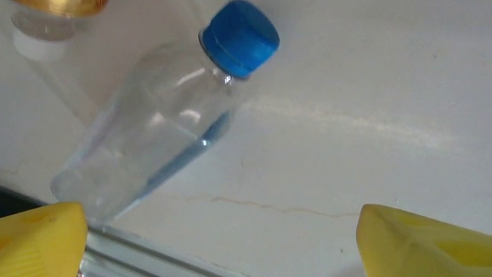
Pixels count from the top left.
How far apart are the jaw tips and the blue cap seen at (240,40) in inches? Just the number.
2.8
